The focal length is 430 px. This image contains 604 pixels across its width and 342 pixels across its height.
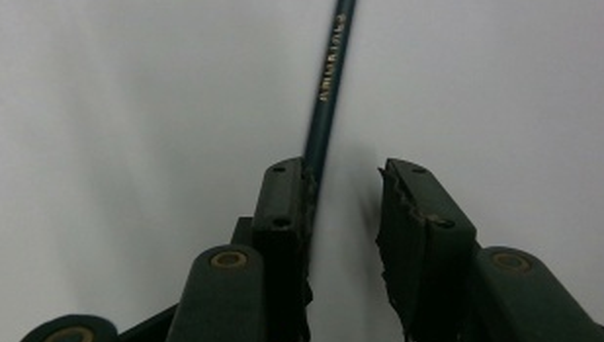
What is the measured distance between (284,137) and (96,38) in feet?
0.221

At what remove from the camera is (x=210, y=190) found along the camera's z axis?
0.131 meters

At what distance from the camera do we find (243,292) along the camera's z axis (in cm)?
6.4

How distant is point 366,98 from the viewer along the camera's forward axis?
0.395 ft

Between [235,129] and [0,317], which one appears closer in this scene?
[235,129]

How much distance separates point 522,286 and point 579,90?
72 millimetres

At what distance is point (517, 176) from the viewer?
4.52 inches

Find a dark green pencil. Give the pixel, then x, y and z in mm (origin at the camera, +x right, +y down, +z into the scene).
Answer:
[329,85], at (8, -24, 120)

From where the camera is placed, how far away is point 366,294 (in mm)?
125

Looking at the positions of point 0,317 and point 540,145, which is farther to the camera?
point 0,317

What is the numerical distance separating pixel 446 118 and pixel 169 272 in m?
0.097

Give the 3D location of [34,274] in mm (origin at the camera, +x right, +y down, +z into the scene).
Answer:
(-92, 36, 145)

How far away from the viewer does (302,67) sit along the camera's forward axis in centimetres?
12.3

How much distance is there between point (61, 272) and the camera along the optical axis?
143 millimetres

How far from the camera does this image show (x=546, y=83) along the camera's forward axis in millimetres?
112

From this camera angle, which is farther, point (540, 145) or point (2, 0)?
point (2, 0)

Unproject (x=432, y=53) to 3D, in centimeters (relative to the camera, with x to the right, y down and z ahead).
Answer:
(3.6, -3.2, 11.6)

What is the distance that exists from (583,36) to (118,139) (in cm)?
13.6
